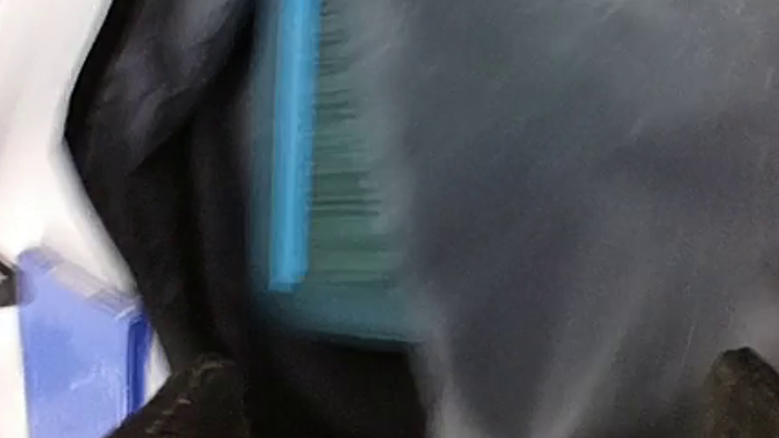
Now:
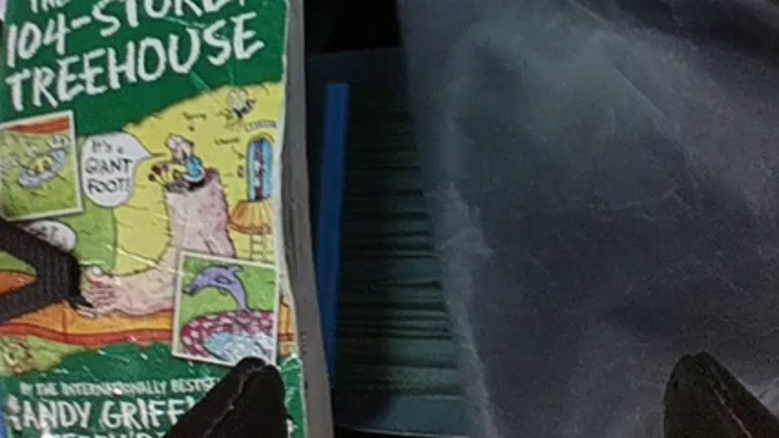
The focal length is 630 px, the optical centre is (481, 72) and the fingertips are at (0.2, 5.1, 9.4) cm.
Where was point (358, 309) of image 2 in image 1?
[327, 182]
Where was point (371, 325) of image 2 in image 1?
[338, 202]
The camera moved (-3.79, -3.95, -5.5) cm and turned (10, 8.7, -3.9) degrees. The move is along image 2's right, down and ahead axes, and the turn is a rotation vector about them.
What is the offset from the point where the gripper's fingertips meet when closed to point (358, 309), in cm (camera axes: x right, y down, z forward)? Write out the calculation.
Match in image 1: (327, 182)
Lens distortion: large, but it mostly cancels out here
With the camera's turn undone = (327, 182) rotated by (-10, -8.7, 3.9) degrees = (198, 294)
Shift in x = 198 - 358 = -160 px
Pixels from centre = 198 - 481 = -283 px
Depth = (focal length · move right - pixels from centre · move ahead) / shift = (630 · (-3.79) - (-283) · (-5.5)) / (-160) = (-2387.7 - 1556.5) / (-160) = -3944.2 / (-160) = 24.7 cm
Right of the camera ≈ -5.1 cm
Down from the camera ≈ 9.9 cm
From the fingertips = (right, down, depth) - fingertips = (-5.1, 9.9, 24.7) - (0.2, 5.1, 9.4) = (-5.3, 4.8, 15.3) cm
Would closing now pinch that exact spot? no
